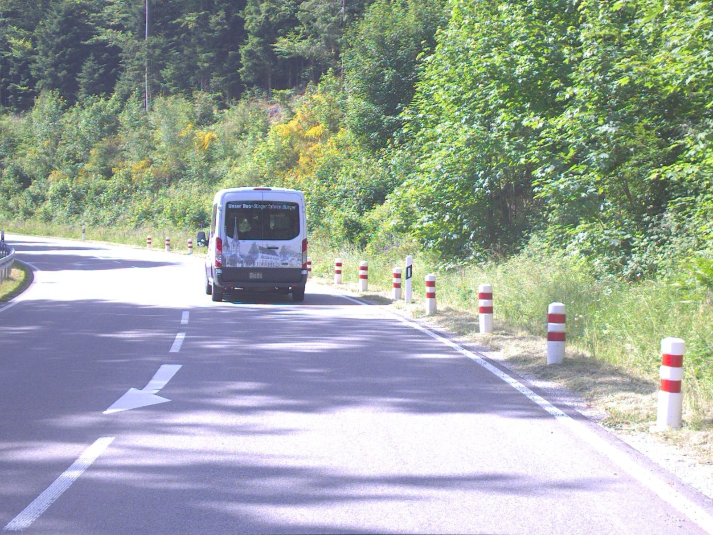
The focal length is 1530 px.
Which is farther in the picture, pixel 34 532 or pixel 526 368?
pixel 526 368

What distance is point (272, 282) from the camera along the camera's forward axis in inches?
1249

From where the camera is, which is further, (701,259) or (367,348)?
(701,259)

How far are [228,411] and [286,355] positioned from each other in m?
5.98

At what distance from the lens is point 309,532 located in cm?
804

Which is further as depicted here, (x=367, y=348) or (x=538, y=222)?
(x=538, y=222)

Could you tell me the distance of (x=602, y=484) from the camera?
9.59 meters

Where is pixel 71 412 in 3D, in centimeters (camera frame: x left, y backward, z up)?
(249, -1334, -125)

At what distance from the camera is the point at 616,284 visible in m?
24.8

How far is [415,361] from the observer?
61.2 feet

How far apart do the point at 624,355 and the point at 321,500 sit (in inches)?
465

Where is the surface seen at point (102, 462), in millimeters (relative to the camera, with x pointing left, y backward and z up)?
(1734, -10430, -1316)

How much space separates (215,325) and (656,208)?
7487mm

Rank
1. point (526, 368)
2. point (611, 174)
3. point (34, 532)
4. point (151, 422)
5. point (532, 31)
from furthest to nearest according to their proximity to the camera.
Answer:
point (532, 31), point (611, 174), point (526, 368), point (151, 422), point (34, 532)

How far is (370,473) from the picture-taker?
10.00 m

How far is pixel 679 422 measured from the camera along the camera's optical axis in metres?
12.0

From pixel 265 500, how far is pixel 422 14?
6081 cm

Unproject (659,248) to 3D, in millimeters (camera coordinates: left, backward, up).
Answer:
(-4853, -24412, 294)

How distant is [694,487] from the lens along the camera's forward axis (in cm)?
956

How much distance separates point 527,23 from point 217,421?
22.3 m

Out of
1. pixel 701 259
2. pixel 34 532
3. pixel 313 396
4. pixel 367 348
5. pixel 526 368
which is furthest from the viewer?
pixel 701 259

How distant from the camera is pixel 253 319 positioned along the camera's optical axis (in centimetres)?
2644

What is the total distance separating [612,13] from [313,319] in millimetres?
7669
